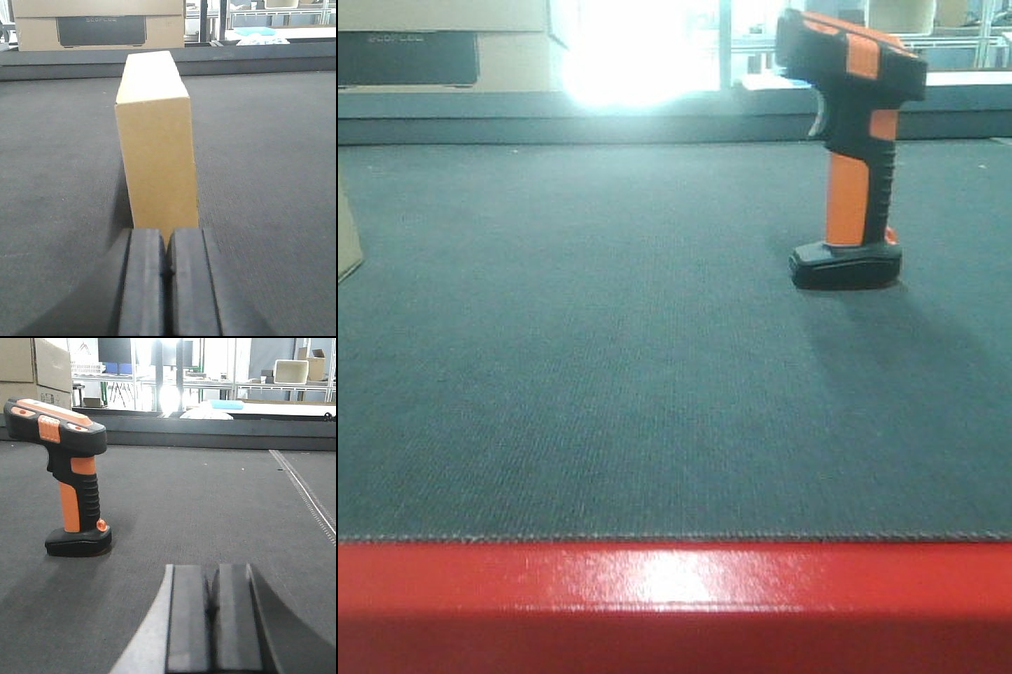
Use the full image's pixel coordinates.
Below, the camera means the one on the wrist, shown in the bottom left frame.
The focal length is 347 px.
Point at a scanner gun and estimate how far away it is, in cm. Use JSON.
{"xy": [74, 478], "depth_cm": 40.0}
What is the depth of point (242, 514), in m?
0.56
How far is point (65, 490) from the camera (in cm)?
40.6
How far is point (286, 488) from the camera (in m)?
0.69
